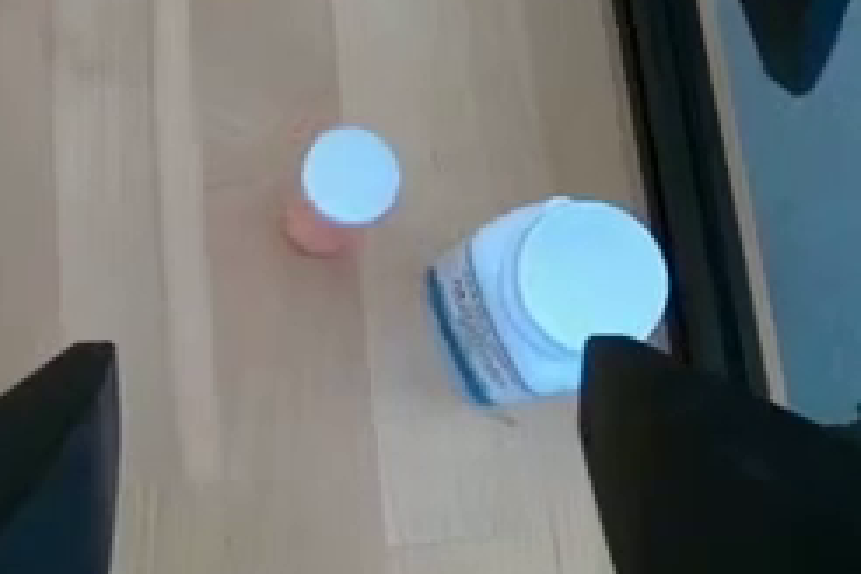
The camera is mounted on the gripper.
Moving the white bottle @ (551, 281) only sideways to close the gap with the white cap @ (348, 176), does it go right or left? left
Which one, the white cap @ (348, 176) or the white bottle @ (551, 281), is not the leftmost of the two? the white bottle
